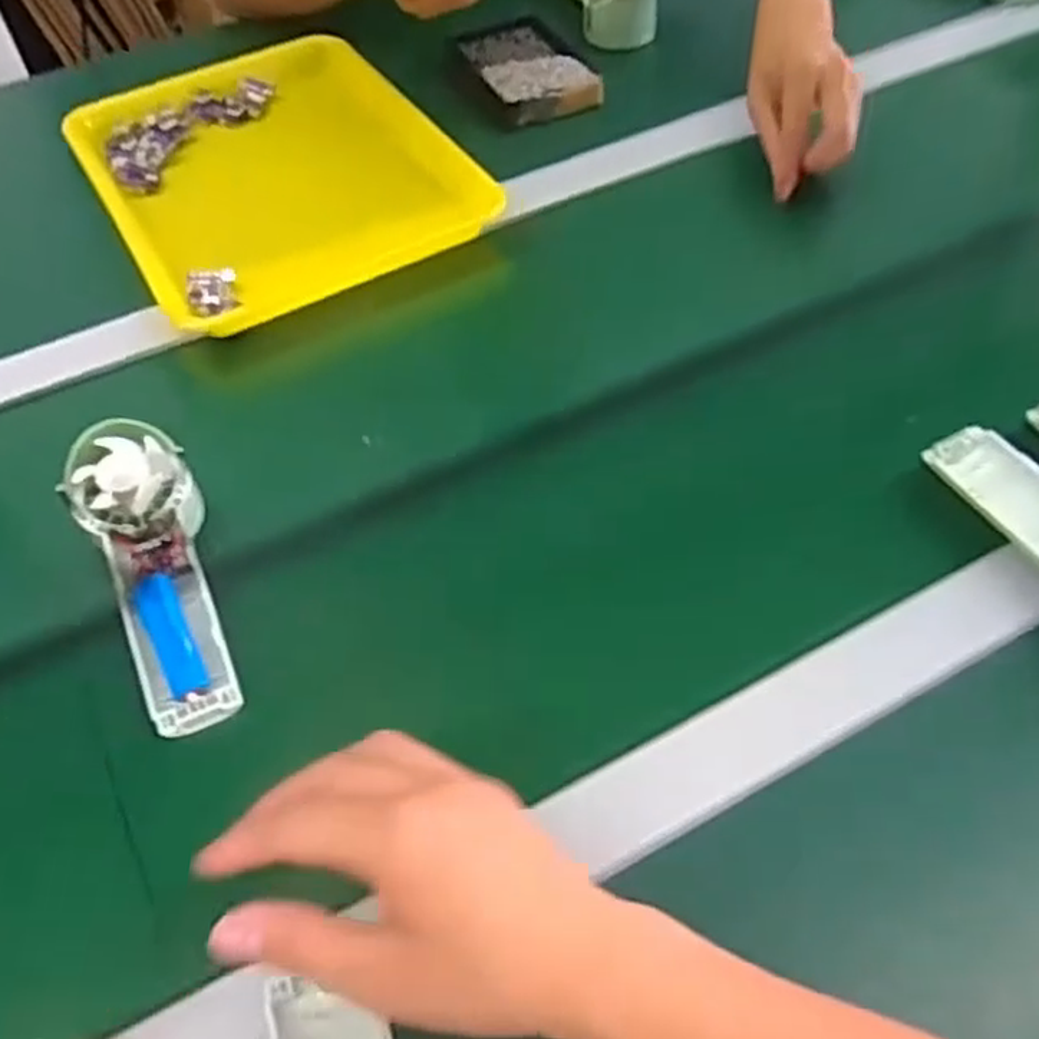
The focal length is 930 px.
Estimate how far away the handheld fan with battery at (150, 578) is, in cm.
49.3
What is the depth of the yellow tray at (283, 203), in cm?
72.3
